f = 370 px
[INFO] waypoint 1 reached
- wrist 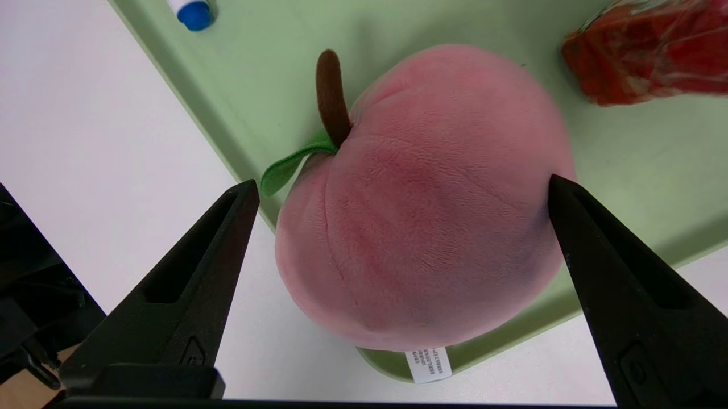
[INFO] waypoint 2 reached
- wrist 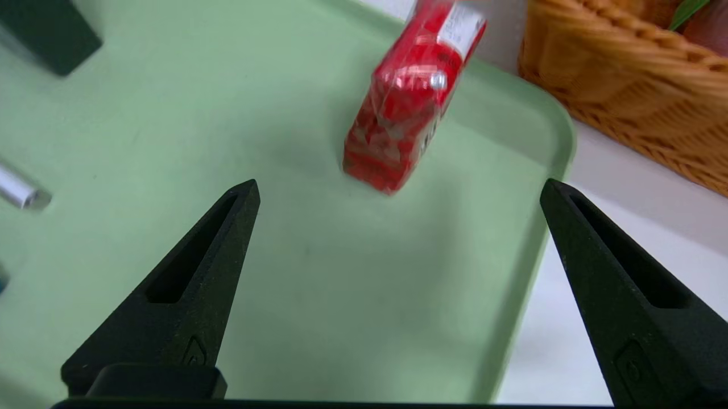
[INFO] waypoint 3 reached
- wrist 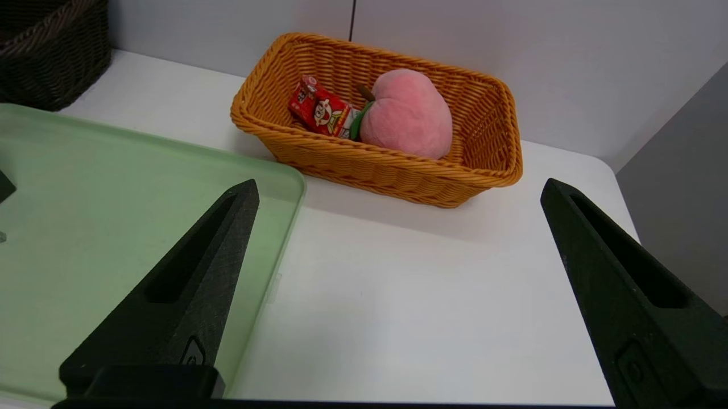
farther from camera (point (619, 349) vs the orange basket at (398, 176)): orange basket at (398, 176)
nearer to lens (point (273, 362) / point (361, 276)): point (273, 362)
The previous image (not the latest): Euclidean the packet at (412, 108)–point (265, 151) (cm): 11
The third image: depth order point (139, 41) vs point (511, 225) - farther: point (139, 41)
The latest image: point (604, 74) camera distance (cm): 45
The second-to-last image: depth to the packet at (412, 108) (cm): 12
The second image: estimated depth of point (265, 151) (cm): 20
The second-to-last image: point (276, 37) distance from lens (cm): 23
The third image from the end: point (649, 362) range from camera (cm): 7
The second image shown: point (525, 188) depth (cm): 21
